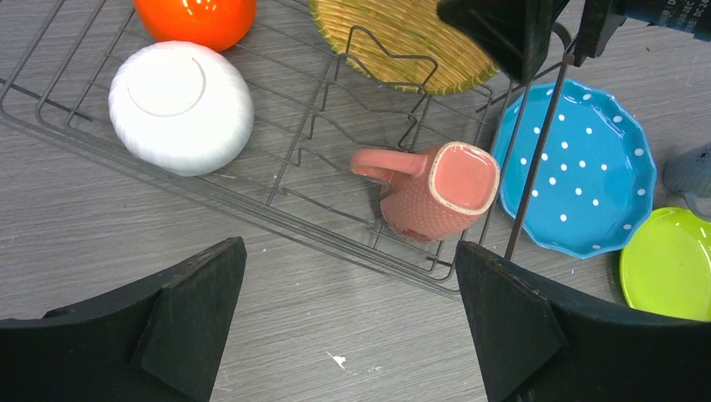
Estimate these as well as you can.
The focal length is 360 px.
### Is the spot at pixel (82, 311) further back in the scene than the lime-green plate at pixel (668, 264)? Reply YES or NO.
NO.

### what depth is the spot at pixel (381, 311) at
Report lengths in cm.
About 35.8 centimetres.

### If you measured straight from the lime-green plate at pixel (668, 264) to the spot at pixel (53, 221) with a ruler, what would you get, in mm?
About 638 millimetres.

